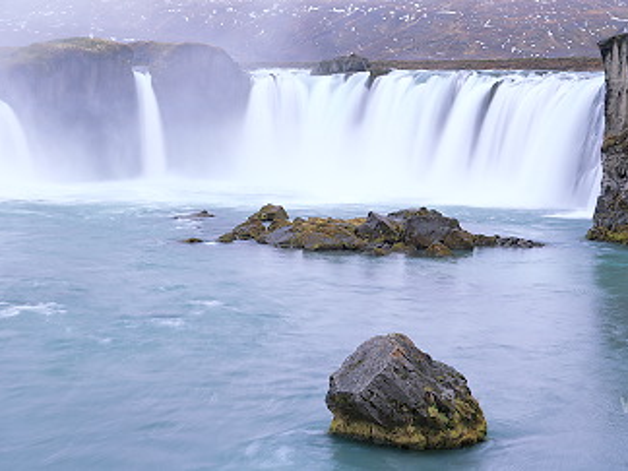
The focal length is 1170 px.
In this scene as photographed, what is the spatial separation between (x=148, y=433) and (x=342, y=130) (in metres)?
42.8

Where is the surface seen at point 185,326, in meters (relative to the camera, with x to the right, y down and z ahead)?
(-2.07, 1.46, 18.74)

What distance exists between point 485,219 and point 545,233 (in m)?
3.75

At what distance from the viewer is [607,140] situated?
2992 cm

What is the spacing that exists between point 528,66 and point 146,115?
19.9 metres

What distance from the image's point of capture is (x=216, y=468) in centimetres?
1202

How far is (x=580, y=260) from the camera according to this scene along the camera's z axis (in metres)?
26.9

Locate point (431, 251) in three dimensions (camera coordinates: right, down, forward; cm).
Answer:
(269, 36, 2719)

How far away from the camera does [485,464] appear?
12.0 m

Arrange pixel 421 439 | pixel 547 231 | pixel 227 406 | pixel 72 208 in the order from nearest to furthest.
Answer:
pixel 421 439
pixel 227 406
pixel 547 231
pixel 72 208

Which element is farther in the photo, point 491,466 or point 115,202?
point 115,202

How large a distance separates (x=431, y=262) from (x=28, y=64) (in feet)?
118

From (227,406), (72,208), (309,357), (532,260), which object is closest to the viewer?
(227,406)

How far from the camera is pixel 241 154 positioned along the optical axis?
5949 cm

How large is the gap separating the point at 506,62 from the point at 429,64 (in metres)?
9.95

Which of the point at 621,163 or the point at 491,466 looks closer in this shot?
the point at 491,466

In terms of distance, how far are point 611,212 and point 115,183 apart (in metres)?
29.6

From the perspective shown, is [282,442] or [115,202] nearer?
[282,442]

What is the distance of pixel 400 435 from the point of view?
1183cm

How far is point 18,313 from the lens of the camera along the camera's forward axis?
64.0 feet

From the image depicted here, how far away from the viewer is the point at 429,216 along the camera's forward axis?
93.7 ft

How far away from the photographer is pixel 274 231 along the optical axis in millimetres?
29329

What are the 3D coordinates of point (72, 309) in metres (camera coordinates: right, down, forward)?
(-4.15, 1.27, 20.00)
